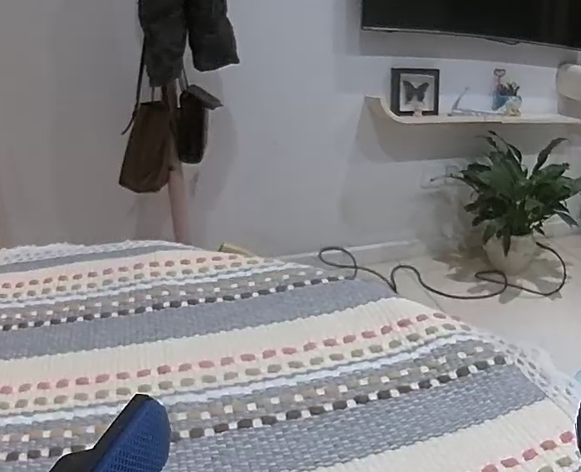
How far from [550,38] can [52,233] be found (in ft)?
6.638

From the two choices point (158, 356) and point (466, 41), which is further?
point (466, 41)

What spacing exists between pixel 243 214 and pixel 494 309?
0.940 m

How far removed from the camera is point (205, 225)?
1.811 metres

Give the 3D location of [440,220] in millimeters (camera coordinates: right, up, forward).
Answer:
(607, 65, 2012)

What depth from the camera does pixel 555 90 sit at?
1.905 metres

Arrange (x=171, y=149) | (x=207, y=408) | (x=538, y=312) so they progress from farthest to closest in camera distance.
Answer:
1. (x=538, y=312)
2. (x=171, y=149)
3. (x=207, y=408)

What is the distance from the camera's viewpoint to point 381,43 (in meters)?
1.694

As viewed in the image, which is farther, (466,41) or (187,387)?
(466,41)

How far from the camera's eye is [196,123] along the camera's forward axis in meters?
1.413

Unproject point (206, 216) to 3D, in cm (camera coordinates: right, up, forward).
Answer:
(-29.8, 7.0, 179.9)

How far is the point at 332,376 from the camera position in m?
0.287

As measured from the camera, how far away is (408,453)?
230 millimetres

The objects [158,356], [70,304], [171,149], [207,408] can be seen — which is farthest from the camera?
[171,149]

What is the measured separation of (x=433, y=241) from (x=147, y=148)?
48.36 inches

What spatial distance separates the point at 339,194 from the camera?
187.7 cm

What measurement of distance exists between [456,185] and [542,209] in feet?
1.301

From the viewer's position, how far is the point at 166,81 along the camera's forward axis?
1.217 m

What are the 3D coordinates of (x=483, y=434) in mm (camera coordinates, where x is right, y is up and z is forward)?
(97, -103, 237)

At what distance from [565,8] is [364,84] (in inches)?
35.96

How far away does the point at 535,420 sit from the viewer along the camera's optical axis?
0.241m

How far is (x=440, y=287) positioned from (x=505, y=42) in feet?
3.275

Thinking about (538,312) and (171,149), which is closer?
(171,149)
